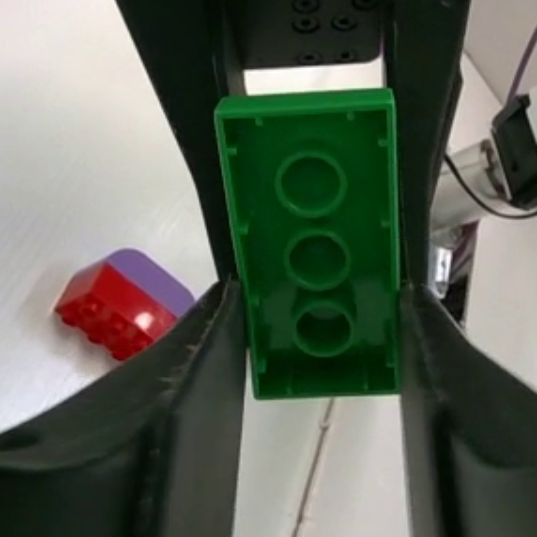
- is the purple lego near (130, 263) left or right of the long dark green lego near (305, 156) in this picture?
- Left.
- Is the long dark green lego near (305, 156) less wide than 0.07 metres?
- Yes.
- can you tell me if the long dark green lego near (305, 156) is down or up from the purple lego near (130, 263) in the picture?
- Up.
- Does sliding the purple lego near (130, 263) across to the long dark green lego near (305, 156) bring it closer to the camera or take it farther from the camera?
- Closer.
